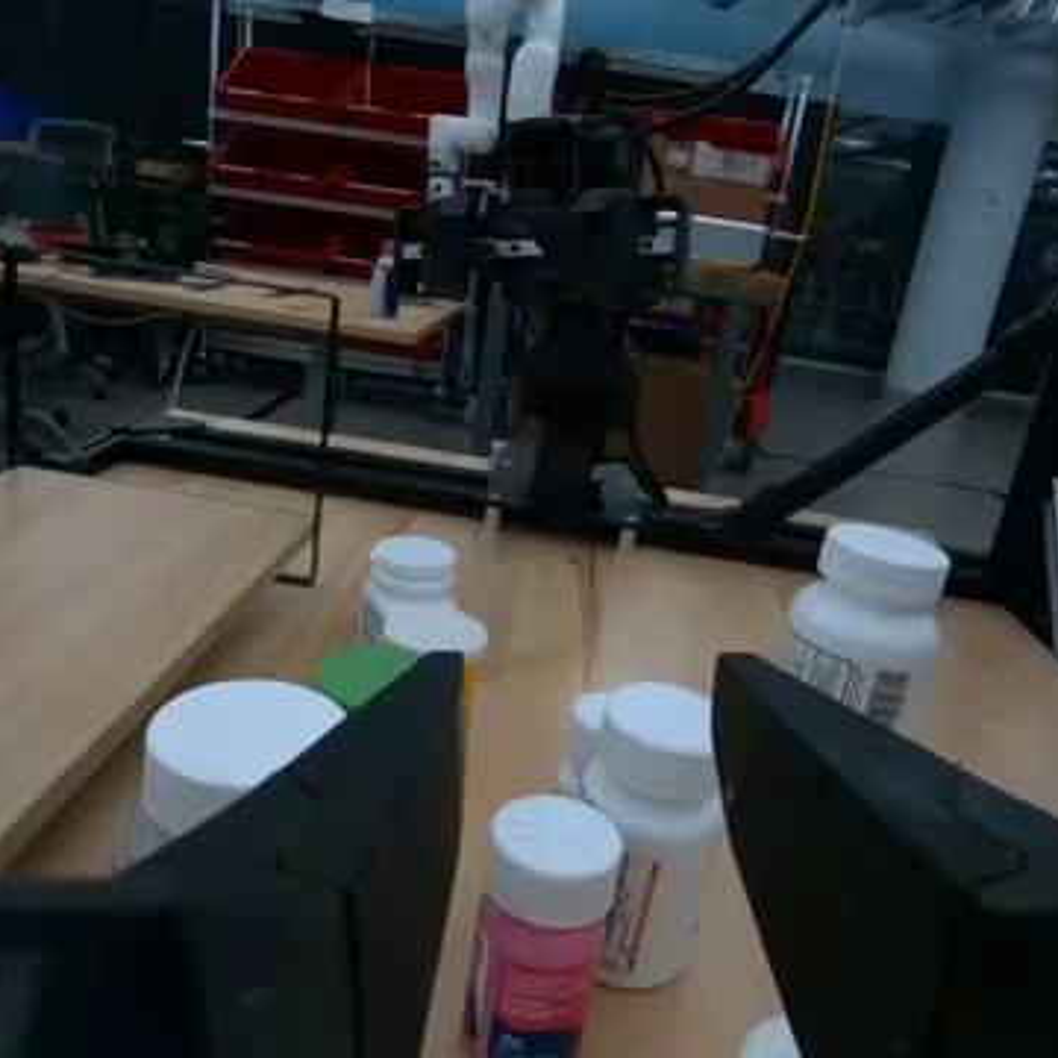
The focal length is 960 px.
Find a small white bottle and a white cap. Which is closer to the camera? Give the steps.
Small white bottle: pixel (859, 645), depth ≈ 39.6 cm
White cap: pixel (553, 836), depth ≈ 27.6 cm
Compare the depths: 27.6 < 39.6
Answer: white cap
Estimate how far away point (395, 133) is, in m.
3.62
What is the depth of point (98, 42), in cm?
358.2
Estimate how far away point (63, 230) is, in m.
2.36
